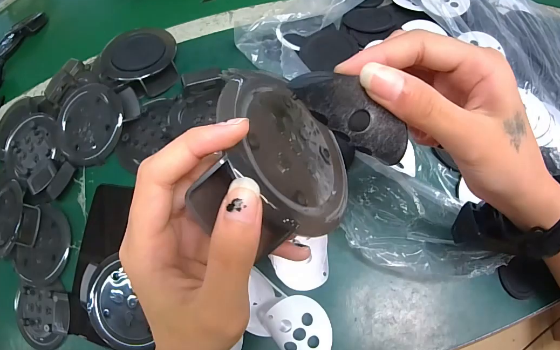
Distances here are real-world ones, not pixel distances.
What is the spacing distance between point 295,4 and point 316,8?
0.029 m

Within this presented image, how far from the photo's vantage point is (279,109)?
16.7cm

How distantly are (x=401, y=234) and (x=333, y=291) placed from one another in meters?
0.076

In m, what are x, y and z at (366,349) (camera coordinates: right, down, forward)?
(0.073, 0.143, 0.242)

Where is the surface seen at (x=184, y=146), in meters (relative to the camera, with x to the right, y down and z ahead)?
(-0.036, -0.011, 0.122)

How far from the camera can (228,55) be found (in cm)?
36.6

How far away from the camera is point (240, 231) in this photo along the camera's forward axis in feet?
0.402

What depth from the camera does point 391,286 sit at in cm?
26.1

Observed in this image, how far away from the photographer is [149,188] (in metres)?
0.123

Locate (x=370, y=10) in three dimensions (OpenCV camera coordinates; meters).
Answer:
(0.112, -0.211, 0.372)

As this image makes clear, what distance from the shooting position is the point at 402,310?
0.252 metres

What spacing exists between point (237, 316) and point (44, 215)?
303mm

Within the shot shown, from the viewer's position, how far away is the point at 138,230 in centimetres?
12.4

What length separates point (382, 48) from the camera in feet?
0.458

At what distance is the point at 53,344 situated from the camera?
25.3cm

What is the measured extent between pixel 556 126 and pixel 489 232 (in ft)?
0.589
